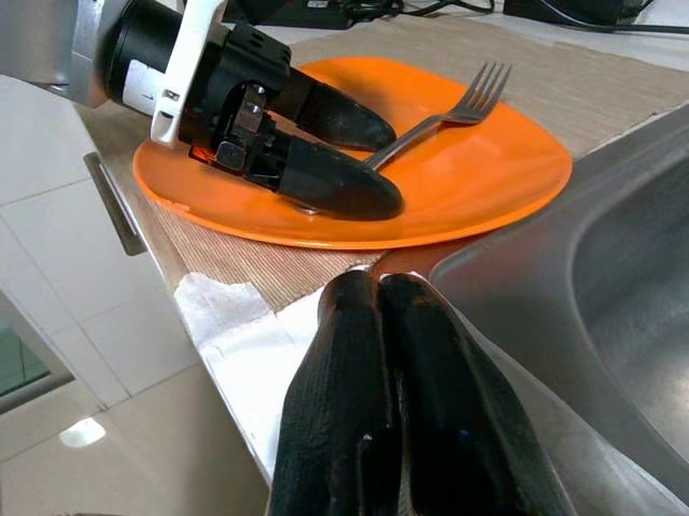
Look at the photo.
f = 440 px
Between the point at (396, 146) and the point at (176, 70), the one that comes first in depth is the point at (176, 70).
Measured from the camera, the point at (11, 285) sits behind the point at (573, 248) by 0.579 metres.
A string stretched from the point at (73, 79) to the point at (166, 23) would measure 0.047 metres.
The depth of the point at (166, 23) is 0.182 metres.
The camera's distance to the point at (180, 233) comes out to 0.215 metres.
The distance separating the point at (396, 146) and the point at (180, 233) is roughly 0.131 metres.
